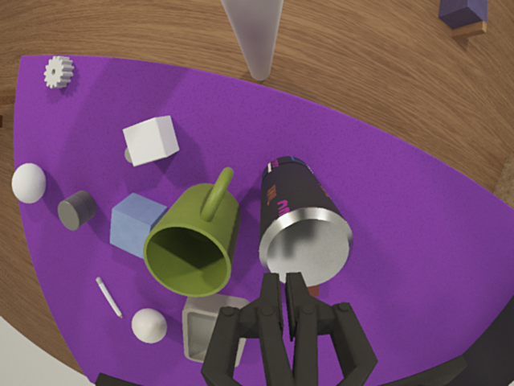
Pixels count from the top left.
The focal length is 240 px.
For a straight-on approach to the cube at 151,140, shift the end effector 0.110 m to the left and 0.051 m up.
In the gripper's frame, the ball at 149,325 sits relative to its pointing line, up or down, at 0.205 m down.
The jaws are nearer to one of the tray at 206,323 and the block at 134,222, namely the block.
